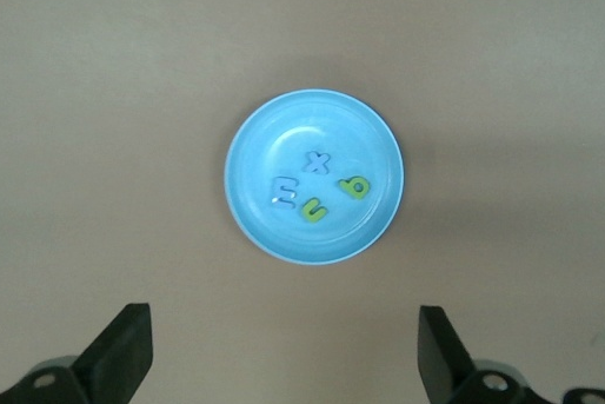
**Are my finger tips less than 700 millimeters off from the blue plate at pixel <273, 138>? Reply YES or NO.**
YES

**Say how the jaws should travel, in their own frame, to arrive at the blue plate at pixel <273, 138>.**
left by 36 millimeters, up by 54 millimeters and forward by 368 millimeters

